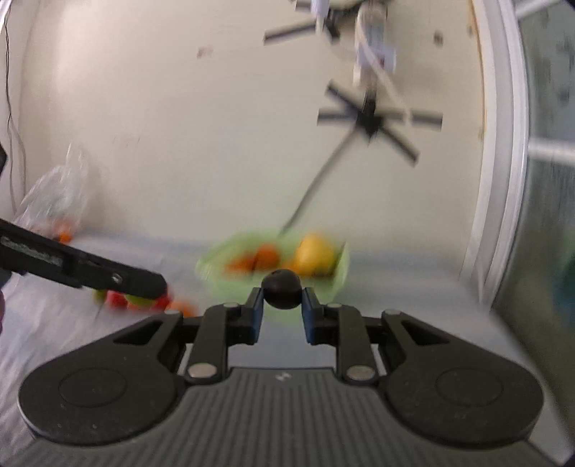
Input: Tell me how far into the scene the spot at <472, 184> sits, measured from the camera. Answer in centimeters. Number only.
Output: 42.3
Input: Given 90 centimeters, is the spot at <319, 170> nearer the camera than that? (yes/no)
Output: yes
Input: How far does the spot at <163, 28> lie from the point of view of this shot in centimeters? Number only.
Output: 39.9
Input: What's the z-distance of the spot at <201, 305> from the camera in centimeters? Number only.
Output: 31.5
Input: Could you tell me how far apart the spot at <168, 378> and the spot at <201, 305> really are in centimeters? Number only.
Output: 28.0
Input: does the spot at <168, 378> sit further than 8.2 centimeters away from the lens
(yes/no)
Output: no
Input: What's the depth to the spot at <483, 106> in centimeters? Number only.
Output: 36.7
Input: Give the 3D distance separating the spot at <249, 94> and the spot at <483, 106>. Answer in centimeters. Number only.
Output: 45.7
